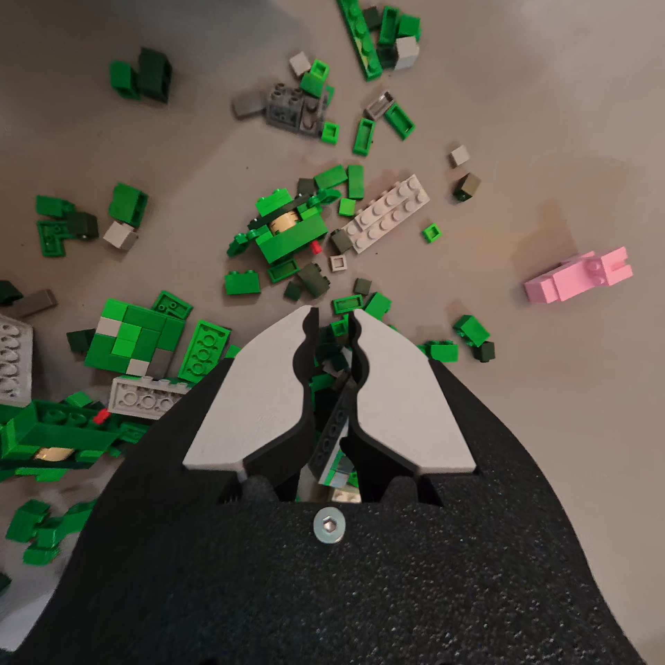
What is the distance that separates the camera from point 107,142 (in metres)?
0.132

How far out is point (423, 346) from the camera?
0.518ft

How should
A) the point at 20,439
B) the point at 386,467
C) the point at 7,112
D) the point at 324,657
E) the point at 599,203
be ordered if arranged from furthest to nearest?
1. the point at 599,203
2. the point at 7,112
3. the point at 20,439
4. the point at 386,467
5. the point at 324,657

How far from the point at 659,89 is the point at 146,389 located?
0.322 metres

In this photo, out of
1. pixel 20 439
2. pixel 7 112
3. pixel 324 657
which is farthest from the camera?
pixel 7 112

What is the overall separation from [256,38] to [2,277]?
0.547ft

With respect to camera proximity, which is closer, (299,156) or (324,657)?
(324,657)

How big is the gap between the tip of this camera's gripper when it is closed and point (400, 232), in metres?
0.059

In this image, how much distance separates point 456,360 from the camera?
0.156 meters

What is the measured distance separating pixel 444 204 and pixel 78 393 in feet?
0.703

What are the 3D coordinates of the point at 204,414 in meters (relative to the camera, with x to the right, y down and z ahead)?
(-0.034, 0.022, 0.074)

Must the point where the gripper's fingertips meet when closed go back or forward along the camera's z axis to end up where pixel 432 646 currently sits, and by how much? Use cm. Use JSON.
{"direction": "back", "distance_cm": 10.6}

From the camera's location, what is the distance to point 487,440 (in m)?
0.068

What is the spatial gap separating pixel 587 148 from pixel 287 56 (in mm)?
171

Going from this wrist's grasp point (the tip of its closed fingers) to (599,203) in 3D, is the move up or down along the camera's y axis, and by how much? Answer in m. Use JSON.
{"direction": "up", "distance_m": 0.065}

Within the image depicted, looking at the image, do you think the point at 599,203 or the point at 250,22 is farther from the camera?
the point at 599,203

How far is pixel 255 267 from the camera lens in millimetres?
146

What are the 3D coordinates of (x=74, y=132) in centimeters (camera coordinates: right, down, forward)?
(-12.0, -9.3, 13.0)

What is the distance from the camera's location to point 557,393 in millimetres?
174

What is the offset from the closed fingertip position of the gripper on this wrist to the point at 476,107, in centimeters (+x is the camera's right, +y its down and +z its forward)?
(7.6, -11.0, 0.6)

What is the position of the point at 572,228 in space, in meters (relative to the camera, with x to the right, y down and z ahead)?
(0.140, -0.061, 0.163)

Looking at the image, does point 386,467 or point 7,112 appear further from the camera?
point 7,112

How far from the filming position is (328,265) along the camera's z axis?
0.150 meters

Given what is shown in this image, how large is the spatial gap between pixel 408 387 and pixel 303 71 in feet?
0.511

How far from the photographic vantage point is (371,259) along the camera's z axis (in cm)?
15.3

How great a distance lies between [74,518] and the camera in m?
0.141

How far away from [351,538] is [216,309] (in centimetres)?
12.6
